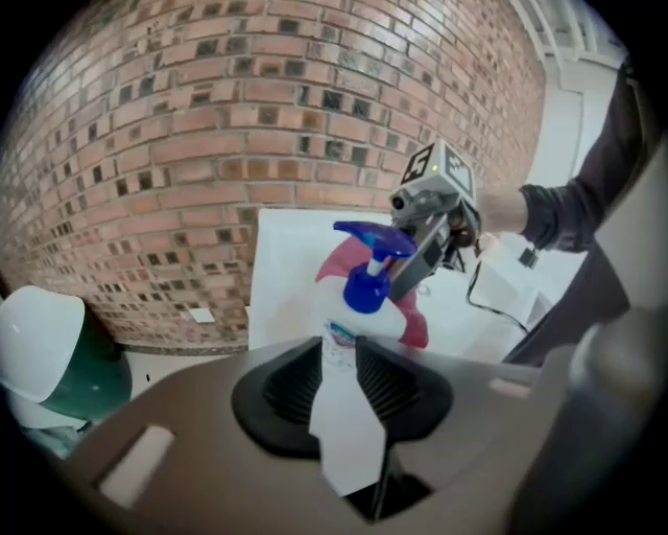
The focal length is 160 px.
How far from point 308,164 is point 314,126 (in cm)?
9.5

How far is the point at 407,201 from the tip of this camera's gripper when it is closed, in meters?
0.166

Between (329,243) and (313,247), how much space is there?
45 mm

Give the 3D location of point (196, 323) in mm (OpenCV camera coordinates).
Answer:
(-629, 266, 550)

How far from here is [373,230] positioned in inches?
3.45

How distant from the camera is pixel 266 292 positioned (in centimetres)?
22.1

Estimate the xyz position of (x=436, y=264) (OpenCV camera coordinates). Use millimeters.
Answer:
(99, 0, 139)

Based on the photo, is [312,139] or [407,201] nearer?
[407,201]

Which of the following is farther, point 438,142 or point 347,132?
point 347,132

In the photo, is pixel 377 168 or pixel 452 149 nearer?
pixel 452 149

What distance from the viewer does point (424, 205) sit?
0.156 metres

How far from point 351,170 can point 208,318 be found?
792 mm

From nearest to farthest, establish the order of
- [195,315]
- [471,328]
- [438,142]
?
1. [438,142]
2. [471,328]
3. [195,315]

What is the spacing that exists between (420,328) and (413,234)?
95 millimetres

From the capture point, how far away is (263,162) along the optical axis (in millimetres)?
322

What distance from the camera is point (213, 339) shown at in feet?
2.129

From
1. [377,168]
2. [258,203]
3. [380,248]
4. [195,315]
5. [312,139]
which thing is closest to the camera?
[380,248]

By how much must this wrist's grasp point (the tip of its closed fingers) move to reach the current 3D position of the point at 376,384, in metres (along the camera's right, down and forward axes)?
(0.016, 0.017, -0.032)

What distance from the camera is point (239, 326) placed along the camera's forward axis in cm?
65.2

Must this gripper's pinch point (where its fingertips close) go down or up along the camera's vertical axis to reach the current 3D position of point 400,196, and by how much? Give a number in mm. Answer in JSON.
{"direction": "up", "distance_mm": 137}

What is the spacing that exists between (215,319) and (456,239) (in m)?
0.834

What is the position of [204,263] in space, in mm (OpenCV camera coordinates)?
(-422, -2, 419)

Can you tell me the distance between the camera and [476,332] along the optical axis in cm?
26.0

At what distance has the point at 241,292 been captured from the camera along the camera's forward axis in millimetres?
535

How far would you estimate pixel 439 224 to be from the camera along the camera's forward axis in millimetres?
133

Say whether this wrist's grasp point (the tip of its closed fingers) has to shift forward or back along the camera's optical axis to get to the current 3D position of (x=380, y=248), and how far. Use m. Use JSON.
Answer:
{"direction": "back", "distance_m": 0.029}

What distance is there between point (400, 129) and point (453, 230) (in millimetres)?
420
